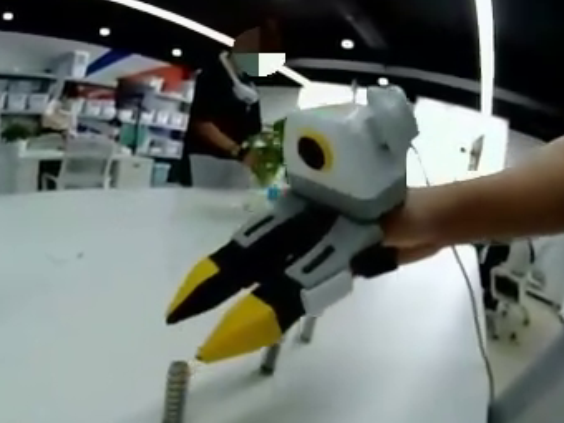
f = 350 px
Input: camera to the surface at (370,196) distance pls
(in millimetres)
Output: Roughly 204 millimetres from the viewpoint.
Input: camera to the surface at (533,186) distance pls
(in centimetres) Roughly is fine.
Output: Somewhere near 24 centimetres.
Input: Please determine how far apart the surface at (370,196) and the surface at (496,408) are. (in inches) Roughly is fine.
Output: 13 inches
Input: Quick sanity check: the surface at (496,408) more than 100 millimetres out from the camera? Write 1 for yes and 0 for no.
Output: 1
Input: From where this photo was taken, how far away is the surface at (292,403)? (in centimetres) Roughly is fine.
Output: Depth: 26 centimetres.
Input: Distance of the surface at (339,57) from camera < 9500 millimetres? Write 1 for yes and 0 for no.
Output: 1
